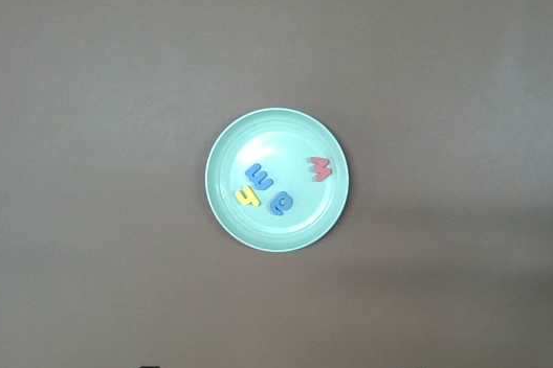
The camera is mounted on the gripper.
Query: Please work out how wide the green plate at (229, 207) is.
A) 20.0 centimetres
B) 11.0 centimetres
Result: A
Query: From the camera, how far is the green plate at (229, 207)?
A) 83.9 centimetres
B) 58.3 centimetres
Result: B
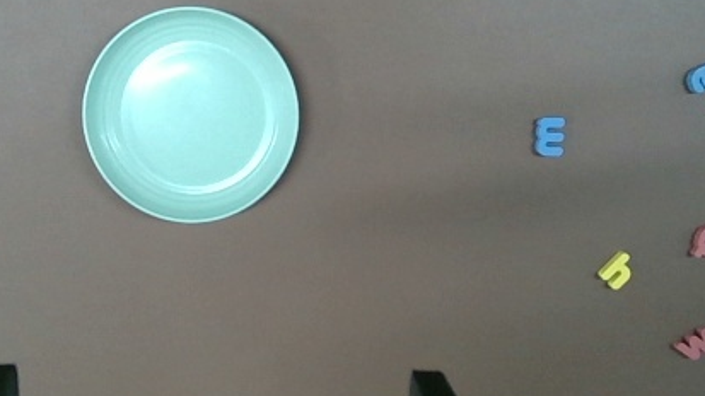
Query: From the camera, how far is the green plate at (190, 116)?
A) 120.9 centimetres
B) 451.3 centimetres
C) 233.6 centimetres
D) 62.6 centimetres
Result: D
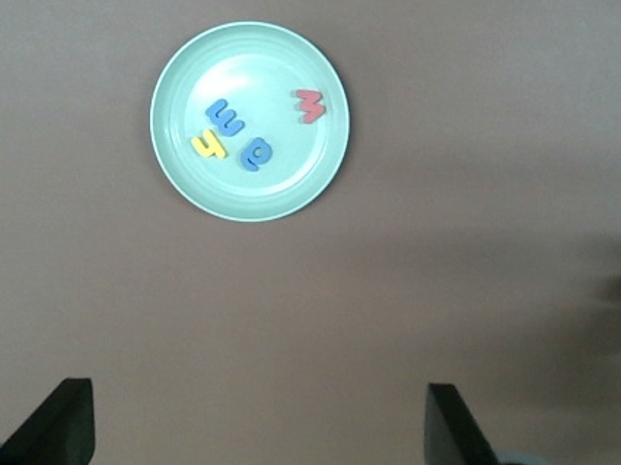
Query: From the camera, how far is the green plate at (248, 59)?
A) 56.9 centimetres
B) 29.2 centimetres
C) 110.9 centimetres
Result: A
